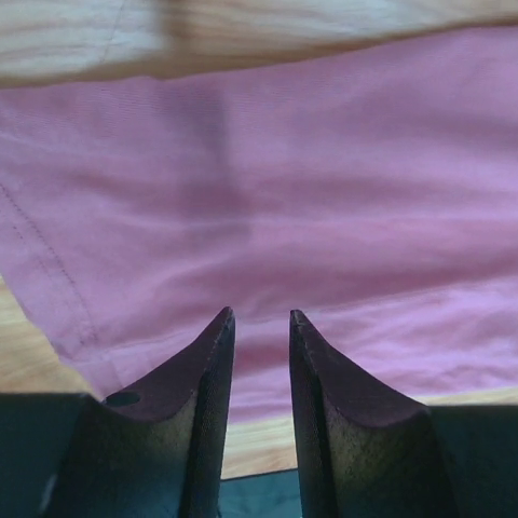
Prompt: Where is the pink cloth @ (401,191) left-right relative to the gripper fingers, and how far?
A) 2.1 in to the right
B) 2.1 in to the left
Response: A)

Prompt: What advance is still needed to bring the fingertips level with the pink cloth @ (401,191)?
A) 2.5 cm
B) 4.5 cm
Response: B)

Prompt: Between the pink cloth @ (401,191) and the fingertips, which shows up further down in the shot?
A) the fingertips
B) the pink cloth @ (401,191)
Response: A)

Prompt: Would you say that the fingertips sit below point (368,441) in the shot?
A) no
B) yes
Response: A)

